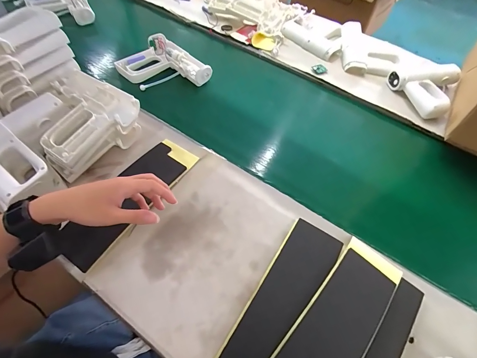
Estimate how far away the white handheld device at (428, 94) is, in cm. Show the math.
Endpoints: (386, 78), (460, 77)
Real size ≈ 20.8 cm
Size in pixels = √((460 − 386)² + (78 − 77)²) = 74 px
Focal length ≈ 270 px
Distance = focal length × real size / size in pixels = 270 × 20.8 / 74 = 75.9 cm
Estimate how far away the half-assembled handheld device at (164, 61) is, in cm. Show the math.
Endpoints: (114, 64), (212, 68)
Real size ≈ 27.4 cm
Size in pixels = √((212 − 114)² + (68 − 64)²) = 98 px
Distance = focal length × real size / size in pixels = 270 × 27.4 / 98 = 75.5 cm
